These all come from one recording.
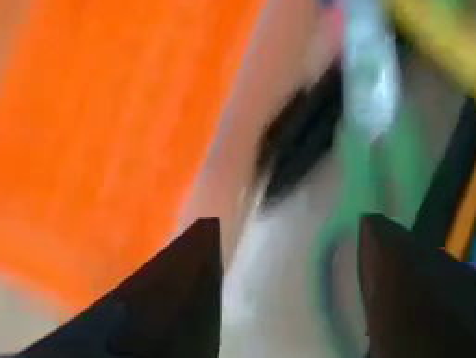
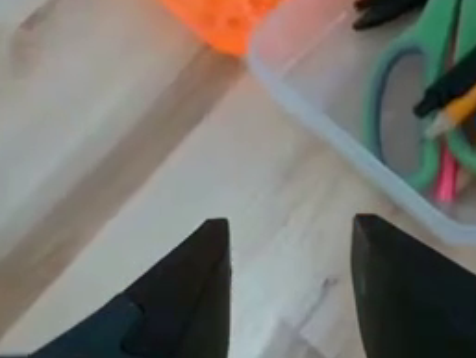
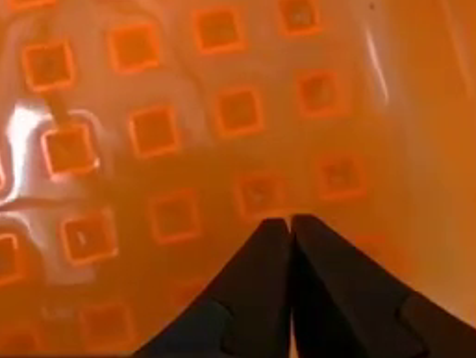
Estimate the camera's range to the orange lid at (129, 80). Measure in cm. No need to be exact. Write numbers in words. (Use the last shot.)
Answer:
twelve centimetres
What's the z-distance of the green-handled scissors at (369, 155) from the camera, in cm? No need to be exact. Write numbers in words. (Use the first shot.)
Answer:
twenty centimetres
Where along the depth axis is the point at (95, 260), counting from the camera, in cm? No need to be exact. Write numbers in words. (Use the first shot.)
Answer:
twenty-five centimetres
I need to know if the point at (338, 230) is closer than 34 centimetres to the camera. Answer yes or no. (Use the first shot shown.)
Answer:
yes
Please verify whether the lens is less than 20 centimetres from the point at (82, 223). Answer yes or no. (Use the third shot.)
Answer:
yes
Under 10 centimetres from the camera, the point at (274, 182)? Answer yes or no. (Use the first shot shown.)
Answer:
no
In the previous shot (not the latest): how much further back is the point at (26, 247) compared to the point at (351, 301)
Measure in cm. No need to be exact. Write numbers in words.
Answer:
four centimetres
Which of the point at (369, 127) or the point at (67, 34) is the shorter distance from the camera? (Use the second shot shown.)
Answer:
the point at (369, 127)
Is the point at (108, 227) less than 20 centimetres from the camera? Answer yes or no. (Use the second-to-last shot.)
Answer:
no
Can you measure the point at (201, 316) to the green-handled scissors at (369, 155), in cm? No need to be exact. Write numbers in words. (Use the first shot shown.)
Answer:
thirteen centimetres
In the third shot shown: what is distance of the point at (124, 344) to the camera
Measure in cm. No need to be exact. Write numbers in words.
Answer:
twelve centimetres
